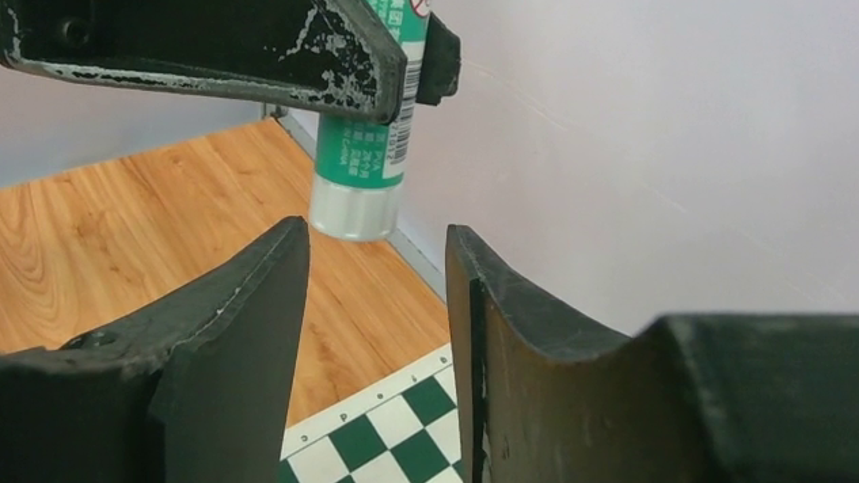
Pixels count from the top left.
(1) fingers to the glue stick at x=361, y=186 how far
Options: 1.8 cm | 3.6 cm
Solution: 3.6 cm
